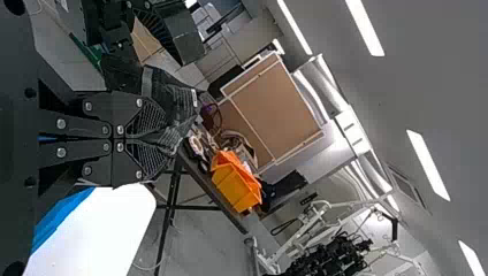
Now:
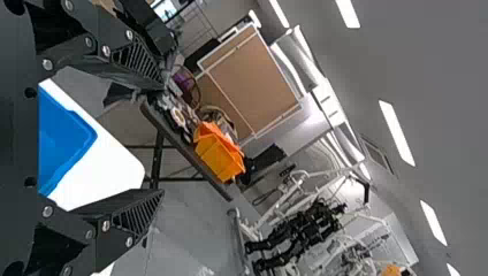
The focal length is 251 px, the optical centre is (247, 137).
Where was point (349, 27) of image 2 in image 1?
[373, 54]
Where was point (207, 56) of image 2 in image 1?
[230, 83]
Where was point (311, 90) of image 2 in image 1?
[334, 117]
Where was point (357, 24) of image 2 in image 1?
[381, 52]
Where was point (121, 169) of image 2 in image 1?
[131, 203]
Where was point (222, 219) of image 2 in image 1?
[240, 246]
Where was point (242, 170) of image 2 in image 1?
[259, 202]
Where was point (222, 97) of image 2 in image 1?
[244, 122]
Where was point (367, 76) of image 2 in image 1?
[394, 104]
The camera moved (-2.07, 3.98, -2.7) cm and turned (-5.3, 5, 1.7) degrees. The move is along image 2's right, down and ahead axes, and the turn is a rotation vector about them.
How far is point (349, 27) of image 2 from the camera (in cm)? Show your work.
In image 1: (373, 54)
Lens distortion: small
Without the rotation = (373, 54) rotated by (5.3, -5, -1.7) degrees = (348, 28)
Disparity in x = 348 - 349 = -1 px, too small to triangulate
Depth by eye ≈ 333.5 cm
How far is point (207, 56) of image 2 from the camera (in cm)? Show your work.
In image 1: (230, 83)
Lens distortion: small
Without the rotation = (230, 83) rotated by (5.3, -5, -1.7) degrees = (205, 58)
Disparity in x = 205 - 207 = -2 px, too small to triangulate
Depth by eye ≈ 345.3 cm
